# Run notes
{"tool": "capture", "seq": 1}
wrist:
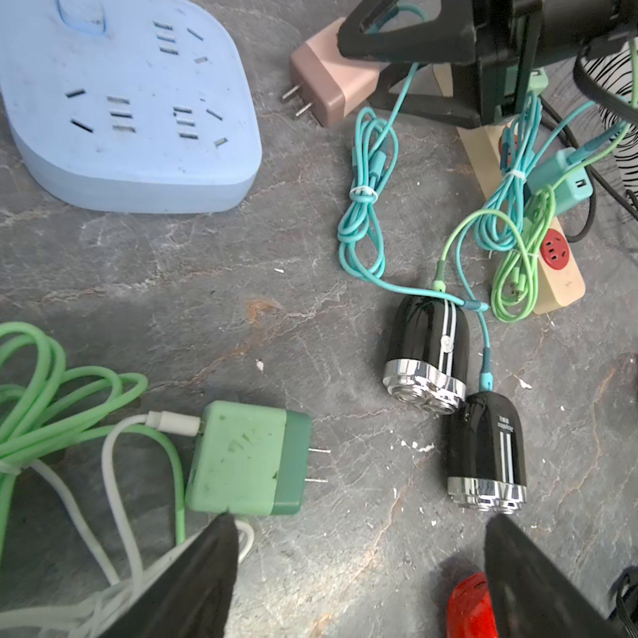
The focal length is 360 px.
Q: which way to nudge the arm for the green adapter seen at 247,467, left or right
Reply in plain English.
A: To grasp the green adapter seen at 247,467, the jaws have to slide left.
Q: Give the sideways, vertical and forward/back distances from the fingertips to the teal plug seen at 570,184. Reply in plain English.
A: To touch the teal plug seen at 570,184, the robot must shift its gripper 16.1 cm to the right, 5.3 cm up and 22.9 cm forward.
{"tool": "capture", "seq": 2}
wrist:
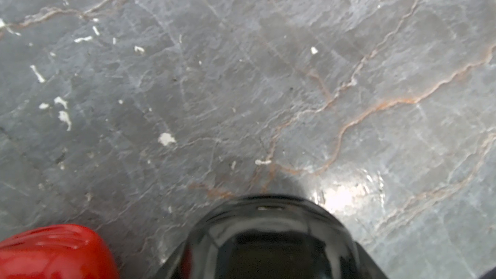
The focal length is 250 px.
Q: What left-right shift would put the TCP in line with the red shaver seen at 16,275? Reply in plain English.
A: Centering the tool tip on the red shaver seen at 16,275 calls for a sideways translation of 7.0 cm to the left.
